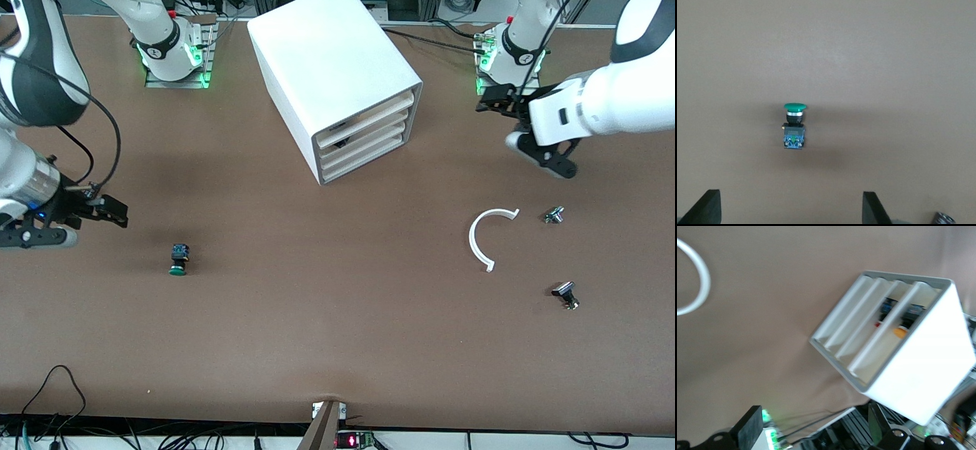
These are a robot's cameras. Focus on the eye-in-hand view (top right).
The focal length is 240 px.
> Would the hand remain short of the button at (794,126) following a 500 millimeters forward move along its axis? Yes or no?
no
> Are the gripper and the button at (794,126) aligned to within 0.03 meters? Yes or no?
yes
